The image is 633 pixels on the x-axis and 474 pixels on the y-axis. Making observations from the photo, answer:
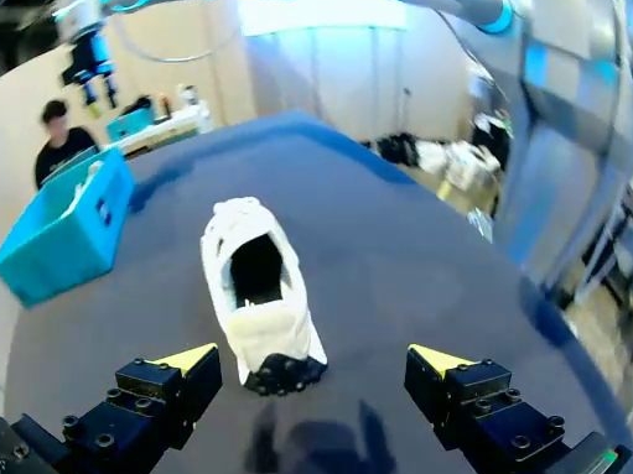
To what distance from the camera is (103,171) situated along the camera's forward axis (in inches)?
16.51

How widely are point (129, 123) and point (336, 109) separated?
1.706 metres

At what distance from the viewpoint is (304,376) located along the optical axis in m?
0.220

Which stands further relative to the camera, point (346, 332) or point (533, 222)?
point (533, 222)

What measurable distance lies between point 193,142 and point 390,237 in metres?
0.775

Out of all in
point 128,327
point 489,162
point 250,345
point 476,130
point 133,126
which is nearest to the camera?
point 250,345

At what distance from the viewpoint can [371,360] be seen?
0.257 metres

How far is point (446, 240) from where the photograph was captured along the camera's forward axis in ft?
1.287

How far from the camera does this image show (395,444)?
0.183 meters

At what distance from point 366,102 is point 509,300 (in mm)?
2303

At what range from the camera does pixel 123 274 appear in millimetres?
362

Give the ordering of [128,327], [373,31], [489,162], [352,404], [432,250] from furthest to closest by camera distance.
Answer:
1. [489,162]
2. [373,31]
3. [432,250]
4. [128,327]
5. [352,404]

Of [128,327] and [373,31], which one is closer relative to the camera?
[128,327]

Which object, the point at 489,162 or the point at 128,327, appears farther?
the point at 489,162

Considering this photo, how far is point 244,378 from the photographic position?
229 mm

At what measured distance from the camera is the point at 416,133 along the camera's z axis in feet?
8.194

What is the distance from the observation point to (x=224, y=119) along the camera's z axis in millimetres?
2000

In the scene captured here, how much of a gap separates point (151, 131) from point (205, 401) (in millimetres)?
1872

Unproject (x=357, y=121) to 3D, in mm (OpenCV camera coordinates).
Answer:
(383, -1086, 2279)

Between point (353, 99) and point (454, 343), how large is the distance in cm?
232.0

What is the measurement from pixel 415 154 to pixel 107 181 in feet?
7.713

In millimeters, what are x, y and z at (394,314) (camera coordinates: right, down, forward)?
(95, 94, 299)

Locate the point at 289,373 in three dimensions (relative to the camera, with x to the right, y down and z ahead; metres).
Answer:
(-0.022, 0.111, 0.194)
